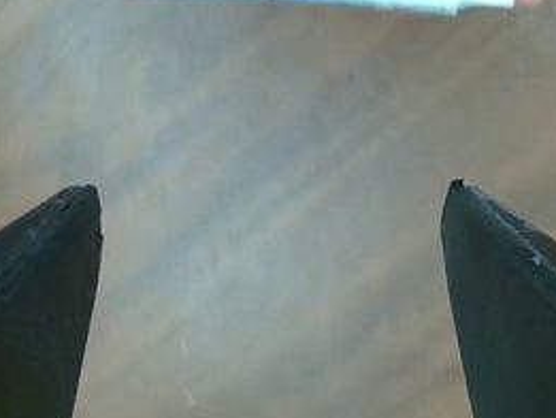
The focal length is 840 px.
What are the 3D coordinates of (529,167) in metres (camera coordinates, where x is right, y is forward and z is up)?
(0.069, 0.231, 0.012)

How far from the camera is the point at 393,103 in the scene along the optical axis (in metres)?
0.228

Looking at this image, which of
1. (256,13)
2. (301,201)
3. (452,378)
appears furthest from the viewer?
(452,378)

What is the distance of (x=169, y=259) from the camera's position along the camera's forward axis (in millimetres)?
263

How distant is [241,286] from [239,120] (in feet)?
0.183

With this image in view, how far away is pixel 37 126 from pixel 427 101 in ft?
0.374

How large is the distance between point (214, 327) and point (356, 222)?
0.060m

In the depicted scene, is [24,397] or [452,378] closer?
[24,397]

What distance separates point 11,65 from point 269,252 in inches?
3.70

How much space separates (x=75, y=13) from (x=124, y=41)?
0.016m

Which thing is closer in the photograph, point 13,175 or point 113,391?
point 13,175

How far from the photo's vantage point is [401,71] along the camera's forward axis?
0.223 meters

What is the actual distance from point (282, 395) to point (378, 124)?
10.2 centimetres

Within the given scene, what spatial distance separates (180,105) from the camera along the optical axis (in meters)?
0.237

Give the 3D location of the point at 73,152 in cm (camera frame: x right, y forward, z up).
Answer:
(-6.1, 25.0, 1.7)

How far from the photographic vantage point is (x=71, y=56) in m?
0.235

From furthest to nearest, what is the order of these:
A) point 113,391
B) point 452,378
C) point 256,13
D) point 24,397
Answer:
point 113,391, point 452,378, point 256,13, point 24,397

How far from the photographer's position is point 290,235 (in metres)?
0.253

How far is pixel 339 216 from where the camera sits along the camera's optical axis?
0.247 metres

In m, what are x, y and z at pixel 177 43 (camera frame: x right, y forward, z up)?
(-0.028, 0.228, 0.046)

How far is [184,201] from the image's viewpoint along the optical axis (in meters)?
0.253

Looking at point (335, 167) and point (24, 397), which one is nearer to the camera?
point (24, 397)

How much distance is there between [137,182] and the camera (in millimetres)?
252
